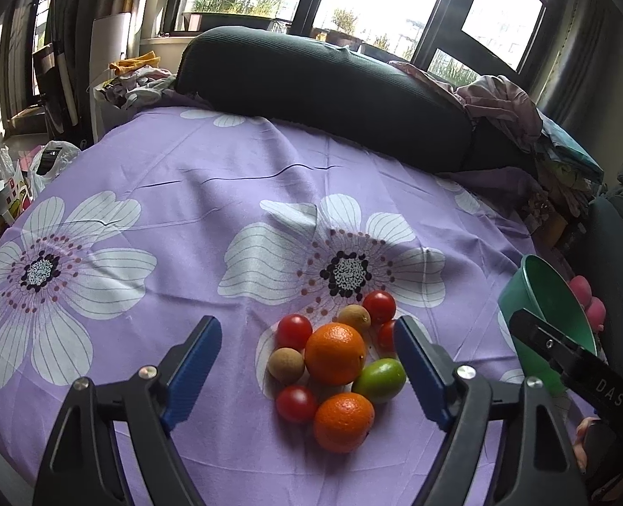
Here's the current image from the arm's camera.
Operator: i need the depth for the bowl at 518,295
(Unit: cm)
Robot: 22.1cm
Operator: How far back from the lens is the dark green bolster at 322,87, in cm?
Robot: 47.3cm
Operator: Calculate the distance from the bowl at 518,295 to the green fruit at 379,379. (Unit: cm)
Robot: 19.9cm
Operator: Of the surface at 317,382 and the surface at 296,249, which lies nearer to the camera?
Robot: The surface at 317,382
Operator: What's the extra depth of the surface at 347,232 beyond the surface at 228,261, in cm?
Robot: 5.2cm
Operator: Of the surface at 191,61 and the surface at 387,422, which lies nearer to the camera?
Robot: The surface at 387,422
